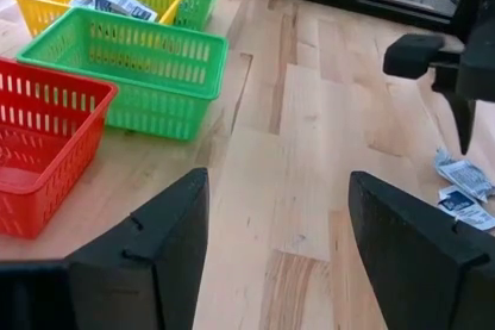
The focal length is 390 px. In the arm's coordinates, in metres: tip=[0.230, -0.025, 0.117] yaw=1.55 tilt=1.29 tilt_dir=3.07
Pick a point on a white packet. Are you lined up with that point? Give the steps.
White packet: at (457, 204)
Where the gripper would land, going straight down: below the image
Error right in the image ≈ 0.209 m
Error up in the image ≈ 0.157 m
Image right, in the arm's axes = (cos(yaw), sin(yaw)) = (cos(1.55), sin(1.55)) = (0.021, 1.000)
Image up, in the arm's axes = (-sin(yaw), cos(yaw)) = (-1.000, 0.021)
Move = error right × image right + error up × image up = 0.209 × (0.021, 1.000) + 0.157 × (-1.000, 0.021) = (-0.153, 0.212) m
Target = tip + move = (0.230, -0.025) + (-0.153, 0.212) = (0.077, 0.187) m
Distance to move = √((-0.153)² + 0.212²) = 0.261 m
Lined up (within 0.02 m)? 0.261 ≥ 0.02, so no
